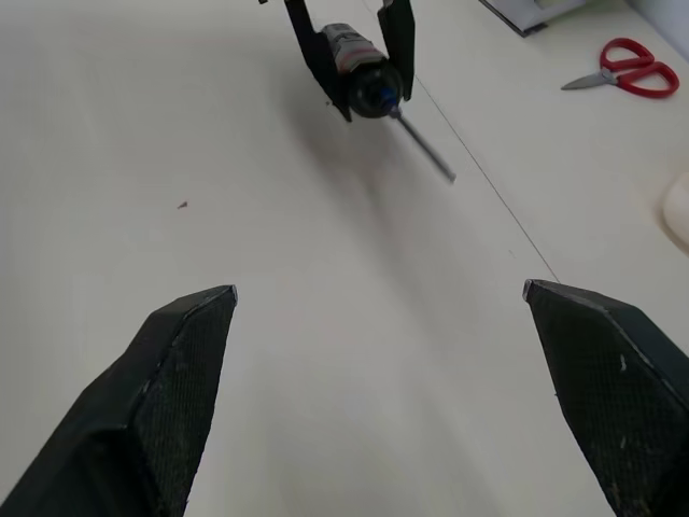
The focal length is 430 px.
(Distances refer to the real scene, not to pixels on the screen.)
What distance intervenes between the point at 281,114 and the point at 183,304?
26.0 cm

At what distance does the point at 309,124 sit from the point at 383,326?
163 mm

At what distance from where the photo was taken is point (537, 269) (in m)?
0.306

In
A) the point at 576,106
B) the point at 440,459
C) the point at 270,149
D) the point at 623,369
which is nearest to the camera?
the point at 623,369

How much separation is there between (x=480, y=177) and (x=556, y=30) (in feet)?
0.888

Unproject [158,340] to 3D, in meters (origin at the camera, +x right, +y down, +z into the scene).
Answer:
(-0.029, 0.013, 0.069)

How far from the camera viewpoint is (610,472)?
70mm

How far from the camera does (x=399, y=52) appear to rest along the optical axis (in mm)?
242

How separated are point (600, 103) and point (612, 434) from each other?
1.516ft

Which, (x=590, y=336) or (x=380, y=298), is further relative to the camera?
(x=380, y=298)

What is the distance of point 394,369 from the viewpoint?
0.240m

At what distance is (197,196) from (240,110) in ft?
0.270

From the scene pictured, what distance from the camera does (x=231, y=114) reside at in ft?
1.001

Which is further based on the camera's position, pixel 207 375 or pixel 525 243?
pixel 525 243

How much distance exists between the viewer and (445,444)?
223 mm

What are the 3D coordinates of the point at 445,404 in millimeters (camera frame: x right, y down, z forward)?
(59, 81, 235)

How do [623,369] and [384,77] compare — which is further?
[384,77]

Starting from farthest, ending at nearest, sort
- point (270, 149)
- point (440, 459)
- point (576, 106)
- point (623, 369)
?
1. point (576, 106)
2. point (270, 149)
3. point (440, 459)
4. point (623, 369)

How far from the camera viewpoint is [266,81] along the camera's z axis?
32.6 centimetres

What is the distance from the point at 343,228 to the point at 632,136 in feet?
1.090

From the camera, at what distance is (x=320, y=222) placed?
28.1 cm

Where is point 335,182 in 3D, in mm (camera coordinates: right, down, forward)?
(-3, -54, 299)

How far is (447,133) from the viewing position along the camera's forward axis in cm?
35.3
